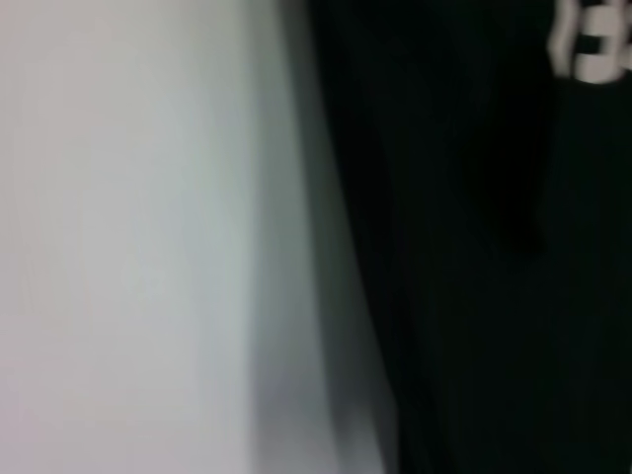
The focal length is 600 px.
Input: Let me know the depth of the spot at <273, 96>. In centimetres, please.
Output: 18.6 centimetres
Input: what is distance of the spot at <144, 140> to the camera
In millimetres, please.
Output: 161 millimetres
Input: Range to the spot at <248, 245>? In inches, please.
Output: 7.0 inches
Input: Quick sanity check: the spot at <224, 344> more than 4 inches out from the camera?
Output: yes
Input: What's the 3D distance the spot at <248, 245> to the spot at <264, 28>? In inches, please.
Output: 2.6 inches
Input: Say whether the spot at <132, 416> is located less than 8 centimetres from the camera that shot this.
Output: no
